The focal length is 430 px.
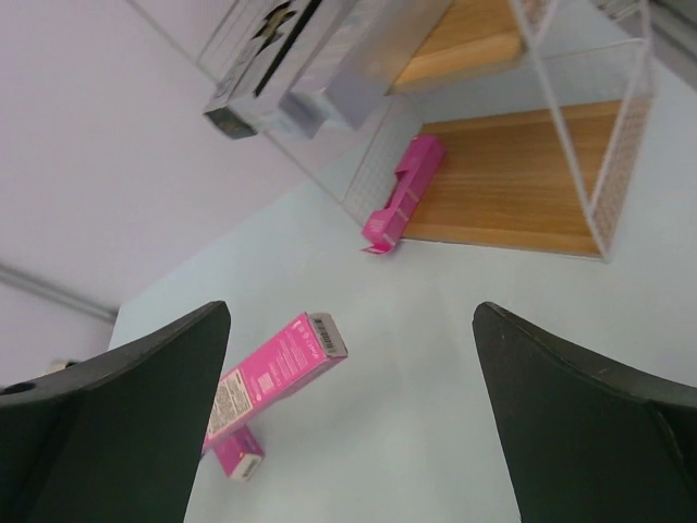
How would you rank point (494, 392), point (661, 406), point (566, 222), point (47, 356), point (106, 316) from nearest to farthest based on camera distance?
point (661, 406) → point (494, 392) → point (566, 222) → point (47, 356) → point (106, 316)

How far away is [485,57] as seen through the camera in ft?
0.79

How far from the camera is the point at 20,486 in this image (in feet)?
0.20

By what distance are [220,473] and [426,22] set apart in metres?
0.57

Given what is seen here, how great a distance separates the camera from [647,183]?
15.71 inches

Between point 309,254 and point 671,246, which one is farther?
point 309,254

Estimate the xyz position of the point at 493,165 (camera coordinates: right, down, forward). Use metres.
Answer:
(0.168, -0.119, 0.509)

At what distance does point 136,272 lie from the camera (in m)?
0.94

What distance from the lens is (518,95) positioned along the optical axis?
552 millimetres

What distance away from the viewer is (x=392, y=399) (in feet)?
1.50

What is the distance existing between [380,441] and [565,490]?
38.3 cm

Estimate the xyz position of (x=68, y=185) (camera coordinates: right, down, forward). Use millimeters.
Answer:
(-500, -138, 739)

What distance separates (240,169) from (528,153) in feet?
1.59

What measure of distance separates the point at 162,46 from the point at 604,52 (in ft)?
1.79

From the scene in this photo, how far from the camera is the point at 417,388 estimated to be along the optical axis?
44.6 cm

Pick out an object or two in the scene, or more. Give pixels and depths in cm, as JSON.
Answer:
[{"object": "loose pink carton", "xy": [237, 451], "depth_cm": 51.8}]

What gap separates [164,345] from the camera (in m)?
0.10

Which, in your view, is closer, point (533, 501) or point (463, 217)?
point (533, 501)
